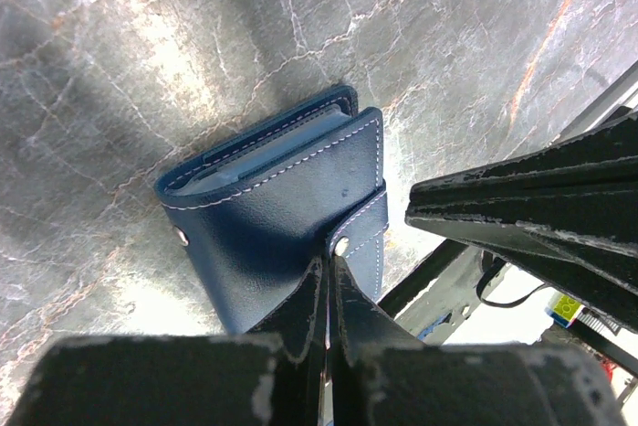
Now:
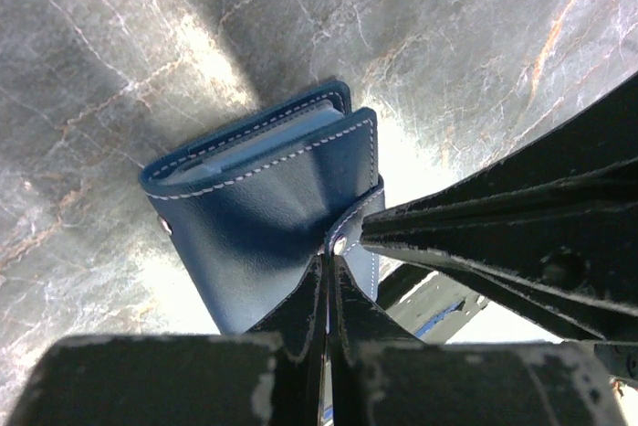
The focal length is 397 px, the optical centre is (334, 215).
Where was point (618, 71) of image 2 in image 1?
[581, 100]
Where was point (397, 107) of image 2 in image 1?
[397, 147]
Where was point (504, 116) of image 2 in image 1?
[487, 147]
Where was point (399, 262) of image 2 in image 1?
[394, 283]
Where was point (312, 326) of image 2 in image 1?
on the gripper
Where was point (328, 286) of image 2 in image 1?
on the gripper
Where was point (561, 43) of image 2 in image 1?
[535, 81]
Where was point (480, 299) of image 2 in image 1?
[467, 309]
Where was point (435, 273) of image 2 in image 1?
[426, 290]
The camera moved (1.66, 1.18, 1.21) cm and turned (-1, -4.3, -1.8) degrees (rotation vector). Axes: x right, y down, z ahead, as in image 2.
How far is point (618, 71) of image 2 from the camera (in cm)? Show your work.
Match in image 1: (581, 100)
Lens distortion: small
Corrected for the turn = (581, 100) rotated by (1, 4.3, 1.8) degrees = (630, 95)
Parallax in y = 95 - 71 = 24 px
Pixels from centre = 95 - 215 = -120 px
Depth = (focal length * move down - pixels from centre * move ahead) / parallax = (397 * 1.18 - (-120) * 1.21) / 24 = (468.46 - (-145.2)) / 24 = 613.66 / 24 = 25.6 cm
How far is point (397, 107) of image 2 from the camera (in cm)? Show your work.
Match in image 1: (397, 147)
Lens distortion: small
Corrected for the turn = (397, 147) rotated by (1, 4.3, 1.8) degrees = (430, 141)
Parallax in y = 141 - 107 = 34 px
Pixels from centre = 141 - 215 = -74 px
Depth = (focal length * move down - pixels from centre * move ahead) / parallax = (397 * 1.18 - (-74) * 1.21) / 34 = (468.46 - (-89.54)) / 34 = 558 / 34 = 16.4 cm
